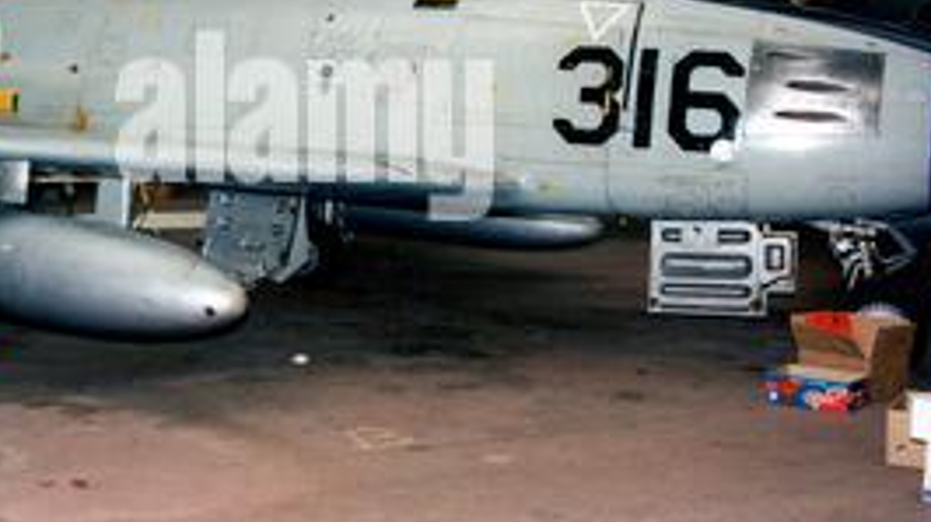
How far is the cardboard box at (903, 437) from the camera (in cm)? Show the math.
Endpoints: (910, 392), (909, 469)
Physical size ≈ 34.7 cm
Apparent size = √((910 - 909)² + (469 - 392)²) = 77 px
Focal length ≈ 1240 px
Depth = focal length × physical size / apparent size = 1240 × 34.7 / 77 = 558.8 cm
